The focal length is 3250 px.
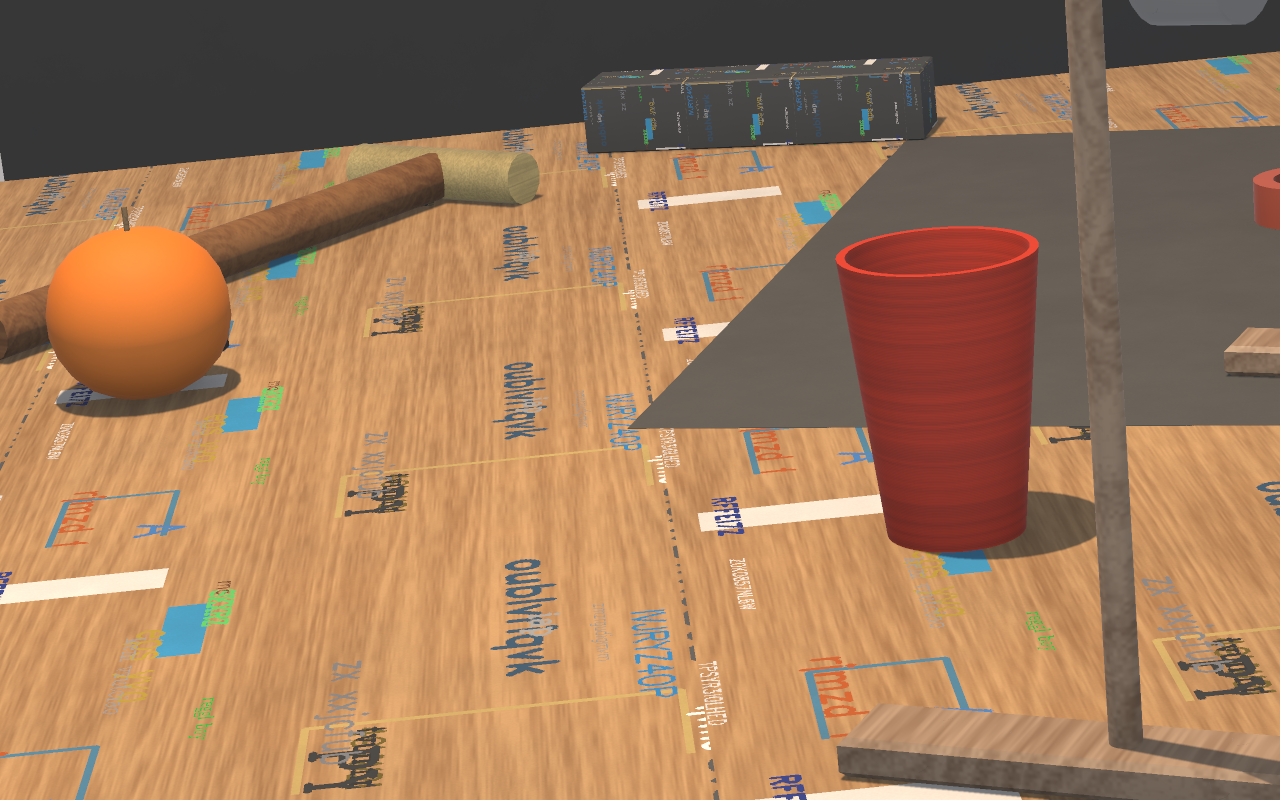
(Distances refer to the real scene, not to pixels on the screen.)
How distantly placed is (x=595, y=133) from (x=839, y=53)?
28.3cm

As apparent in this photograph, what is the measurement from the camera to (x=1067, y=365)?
1.299 metres

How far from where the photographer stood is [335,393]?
136.4 centimetres

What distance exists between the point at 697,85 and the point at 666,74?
0.035m

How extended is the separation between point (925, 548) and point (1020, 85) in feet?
2.650

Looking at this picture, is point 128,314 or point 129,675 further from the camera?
point 128,314

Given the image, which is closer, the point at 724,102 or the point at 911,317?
the point at 911,317

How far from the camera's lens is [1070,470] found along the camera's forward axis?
1169 mm

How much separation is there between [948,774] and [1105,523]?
0.285ft

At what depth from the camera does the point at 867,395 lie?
1.094 metres

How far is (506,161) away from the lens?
5.494 ft

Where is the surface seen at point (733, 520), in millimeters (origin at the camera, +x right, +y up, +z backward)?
(33, -43, -1150)

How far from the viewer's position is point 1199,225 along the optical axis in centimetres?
150.1

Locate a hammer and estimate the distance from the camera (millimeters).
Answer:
(327, 215), 1626 millimeters

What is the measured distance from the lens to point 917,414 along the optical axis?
1079mm

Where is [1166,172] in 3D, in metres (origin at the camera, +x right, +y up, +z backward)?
(0.261, 0.113, -1.612)

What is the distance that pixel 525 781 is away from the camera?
93.8 centimetres
